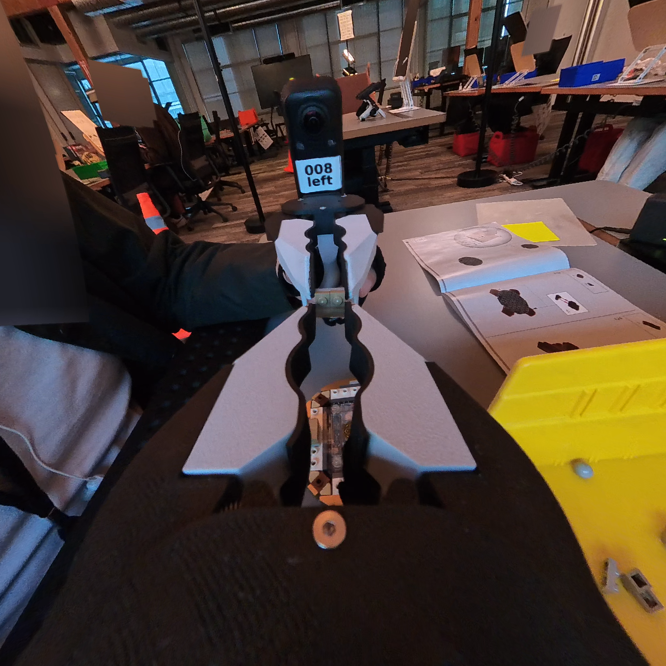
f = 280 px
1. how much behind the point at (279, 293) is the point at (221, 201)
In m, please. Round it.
3.5
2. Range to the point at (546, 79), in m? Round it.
2.6
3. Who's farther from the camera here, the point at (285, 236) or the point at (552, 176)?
point at (552, 176)
